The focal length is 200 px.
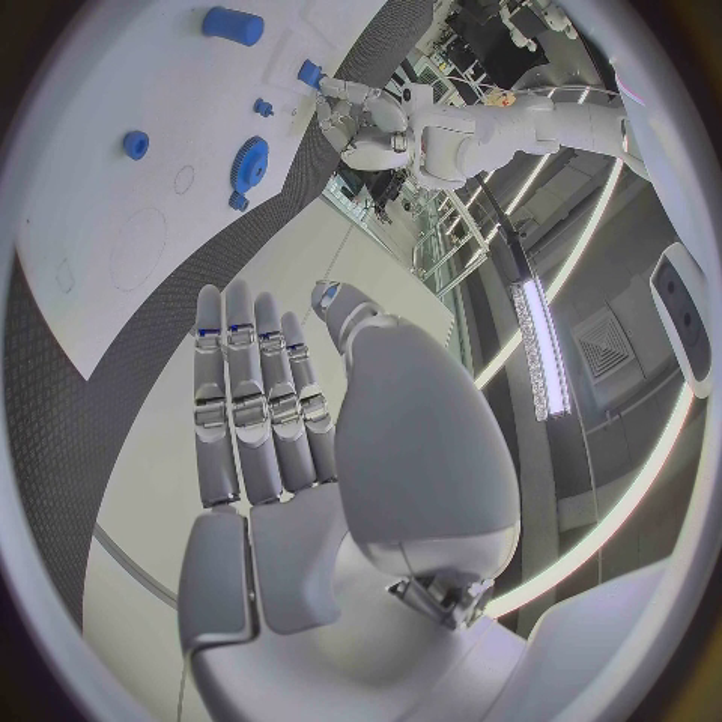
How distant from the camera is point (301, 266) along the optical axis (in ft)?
3.00

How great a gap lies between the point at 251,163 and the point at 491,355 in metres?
2.43

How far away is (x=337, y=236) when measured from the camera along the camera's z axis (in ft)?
3.32

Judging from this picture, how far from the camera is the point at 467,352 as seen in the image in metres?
2.06

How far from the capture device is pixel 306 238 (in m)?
0.93

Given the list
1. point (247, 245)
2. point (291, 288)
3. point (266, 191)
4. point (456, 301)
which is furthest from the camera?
point (456, 301)

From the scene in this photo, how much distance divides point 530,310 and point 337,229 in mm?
944

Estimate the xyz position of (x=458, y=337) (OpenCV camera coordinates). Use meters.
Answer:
(1.293, -0.221, 2.308)

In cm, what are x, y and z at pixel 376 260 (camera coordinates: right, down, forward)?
(13.4, -45.5, 110.4)

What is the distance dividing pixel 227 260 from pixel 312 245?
0.71m

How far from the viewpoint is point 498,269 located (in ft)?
7.07

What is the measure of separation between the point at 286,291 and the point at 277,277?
6.6 cm

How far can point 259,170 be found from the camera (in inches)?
7.66

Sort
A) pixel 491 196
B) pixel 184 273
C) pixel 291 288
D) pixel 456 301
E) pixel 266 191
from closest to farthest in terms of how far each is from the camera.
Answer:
pixel 184 273 → pixel 266 191 → pixel 491 196 → pixel 291 288 → pixel 456 301

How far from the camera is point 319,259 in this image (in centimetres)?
95.8

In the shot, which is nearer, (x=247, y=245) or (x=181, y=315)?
(x=181, y=315)

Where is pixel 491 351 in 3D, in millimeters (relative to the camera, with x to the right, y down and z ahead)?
(1549, -79, 1973)

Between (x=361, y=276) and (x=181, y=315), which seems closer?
(x=181, y=315)

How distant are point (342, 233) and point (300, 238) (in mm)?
241

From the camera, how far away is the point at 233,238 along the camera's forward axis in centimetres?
28.6

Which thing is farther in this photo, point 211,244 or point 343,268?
point 343,268

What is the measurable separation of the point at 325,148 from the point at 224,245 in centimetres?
33.8

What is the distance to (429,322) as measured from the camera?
125.8cm
